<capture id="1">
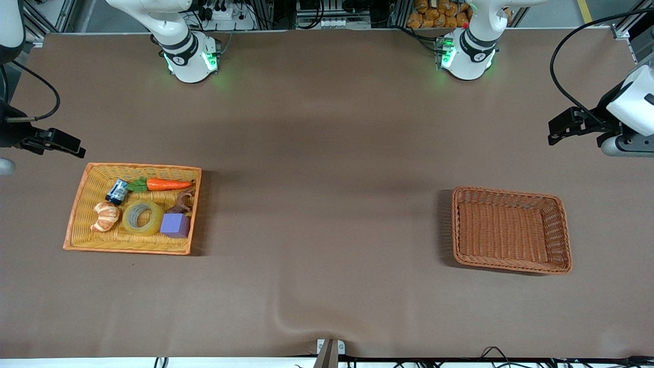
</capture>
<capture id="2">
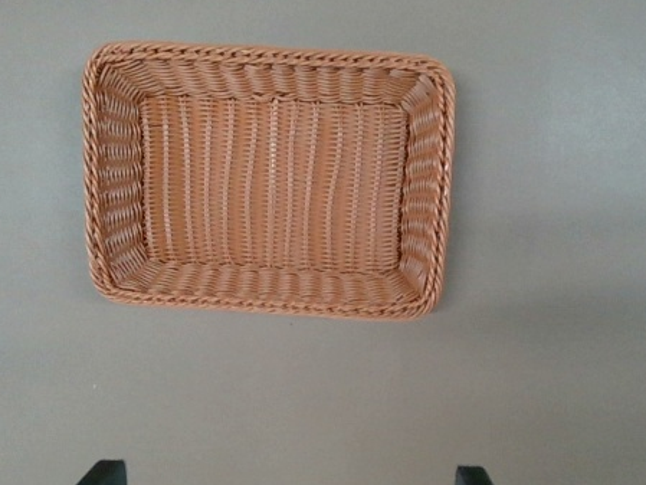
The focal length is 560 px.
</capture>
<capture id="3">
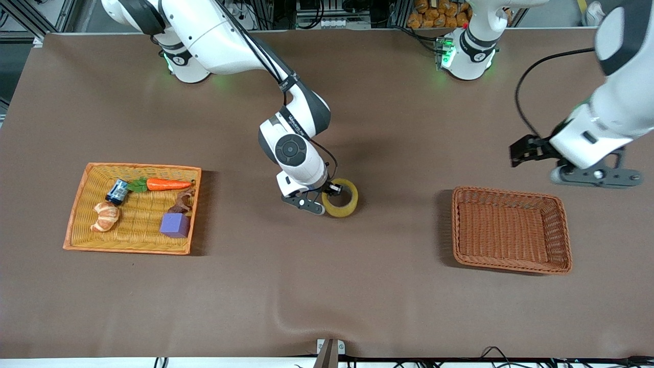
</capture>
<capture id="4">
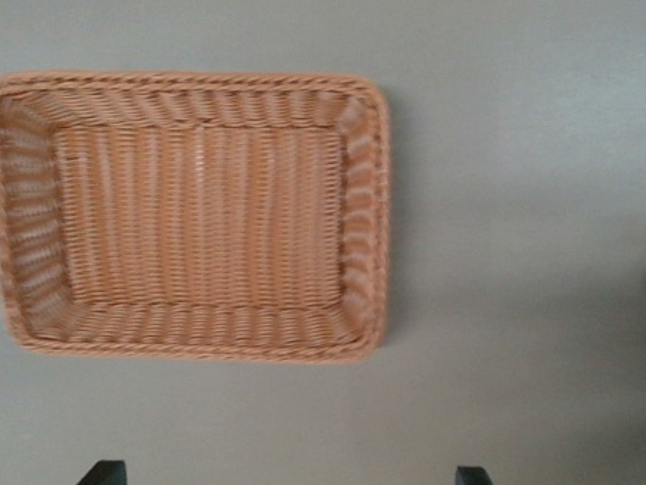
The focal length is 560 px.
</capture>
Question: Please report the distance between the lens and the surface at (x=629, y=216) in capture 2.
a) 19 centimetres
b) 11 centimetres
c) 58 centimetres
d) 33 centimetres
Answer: c)

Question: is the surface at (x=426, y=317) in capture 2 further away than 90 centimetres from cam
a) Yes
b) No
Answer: b)

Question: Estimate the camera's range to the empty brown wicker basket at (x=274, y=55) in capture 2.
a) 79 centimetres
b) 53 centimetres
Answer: b)

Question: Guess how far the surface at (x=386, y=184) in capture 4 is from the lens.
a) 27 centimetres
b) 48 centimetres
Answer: b)

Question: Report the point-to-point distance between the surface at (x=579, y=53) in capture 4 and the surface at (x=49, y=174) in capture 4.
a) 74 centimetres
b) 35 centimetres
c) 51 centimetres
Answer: c)

